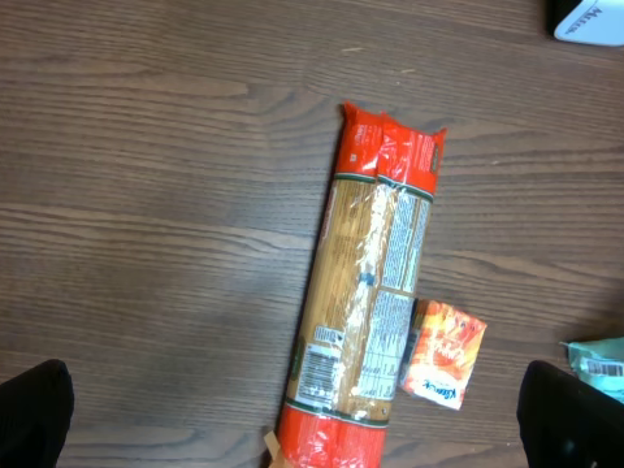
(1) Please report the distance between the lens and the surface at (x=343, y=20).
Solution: Around 37.7 cm
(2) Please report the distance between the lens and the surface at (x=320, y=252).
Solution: Around 33.9 cm
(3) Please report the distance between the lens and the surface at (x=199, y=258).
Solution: Around 33.8 cm
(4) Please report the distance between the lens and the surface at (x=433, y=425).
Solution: Around 36.0 cm
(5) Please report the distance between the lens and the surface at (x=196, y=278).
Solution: Around 33.6 cm
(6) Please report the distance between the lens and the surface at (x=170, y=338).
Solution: Around 32.9 cm
